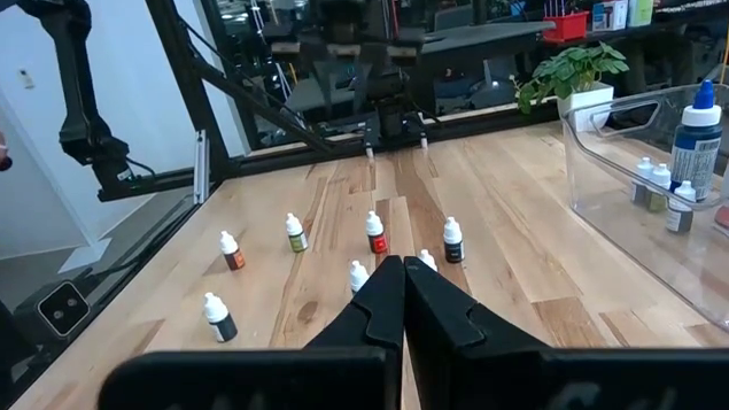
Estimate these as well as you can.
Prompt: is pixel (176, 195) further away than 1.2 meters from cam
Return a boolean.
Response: false

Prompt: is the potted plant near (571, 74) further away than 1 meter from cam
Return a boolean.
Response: false

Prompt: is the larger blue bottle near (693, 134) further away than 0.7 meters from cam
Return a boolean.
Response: false

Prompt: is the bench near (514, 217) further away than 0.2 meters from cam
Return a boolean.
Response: true

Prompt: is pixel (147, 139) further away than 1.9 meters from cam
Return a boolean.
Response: true

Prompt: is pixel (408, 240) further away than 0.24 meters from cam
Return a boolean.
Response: true

